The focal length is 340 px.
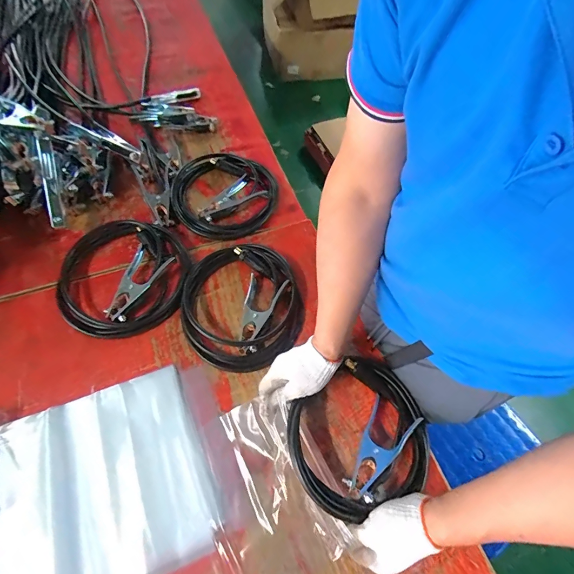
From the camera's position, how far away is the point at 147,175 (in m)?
0.81

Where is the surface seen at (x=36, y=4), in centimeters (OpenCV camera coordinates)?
(-83.3, -93.9, 114.0)

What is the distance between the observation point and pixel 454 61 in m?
0.23

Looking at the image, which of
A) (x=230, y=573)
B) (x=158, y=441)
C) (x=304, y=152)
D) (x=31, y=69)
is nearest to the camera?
(x=230, y=573)

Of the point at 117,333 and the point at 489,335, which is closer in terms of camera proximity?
the point at 489,335

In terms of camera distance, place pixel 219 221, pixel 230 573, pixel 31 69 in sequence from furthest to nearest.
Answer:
pixel 31 69, pixel 219 221, pixel 230 573

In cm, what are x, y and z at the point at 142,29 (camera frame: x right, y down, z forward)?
(-49.0, -87.2, 116.3)

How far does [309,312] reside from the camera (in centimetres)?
67.9

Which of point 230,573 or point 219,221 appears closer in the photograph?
point 230,573

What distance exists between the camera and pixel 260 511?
509 mm

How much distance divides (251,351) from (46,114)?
2.181 feet

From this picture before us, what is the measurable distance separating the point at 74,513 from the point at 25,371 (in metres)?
0.26

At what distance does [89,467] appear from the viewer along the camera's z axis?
1.716 feet

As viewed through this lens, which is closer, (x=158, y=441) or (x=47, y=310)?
(x=158, y=441)

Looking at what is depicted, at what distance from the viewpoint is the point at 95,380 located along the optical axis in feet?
1.95

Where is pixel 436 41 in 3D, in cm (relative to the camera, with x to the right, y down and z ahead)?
(10.0, -16.4, 23.0)

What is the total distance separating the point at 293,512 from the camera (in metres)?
0.51

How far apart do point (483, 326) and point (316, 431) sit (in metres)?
0.33

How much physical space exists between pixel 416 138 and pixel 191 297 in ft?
1.66

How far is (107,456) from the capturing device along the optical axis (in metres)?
0.52

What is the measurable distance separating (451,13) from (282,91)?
226.9cm

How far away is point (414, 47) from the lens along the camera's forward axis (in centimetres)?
24.5

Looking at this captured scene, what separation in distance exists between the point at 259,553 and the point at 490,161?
55.5 centimetres
